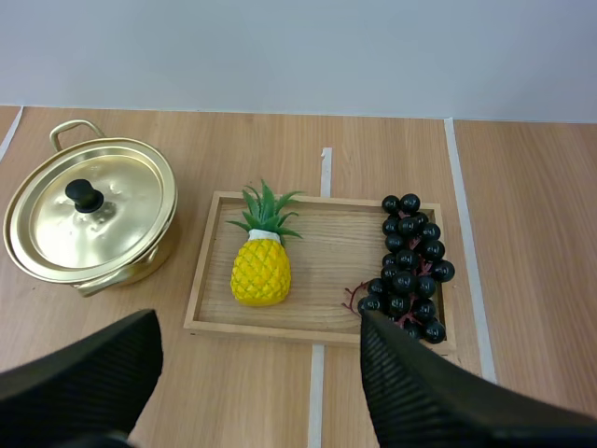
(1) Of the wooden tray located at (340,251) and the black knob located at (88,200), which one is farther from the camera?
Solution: wooden tray
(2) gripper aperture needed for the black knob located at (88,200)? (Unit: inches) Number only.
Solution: 0.9
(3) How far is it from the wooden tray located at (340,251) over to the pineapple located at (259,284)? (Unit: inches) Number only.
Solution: 4.4
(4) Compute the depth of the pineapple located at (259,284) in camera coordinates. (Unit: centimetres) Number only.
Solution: 32.8
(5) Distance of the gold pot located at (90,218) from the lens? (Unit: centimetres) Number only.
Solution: 35.1
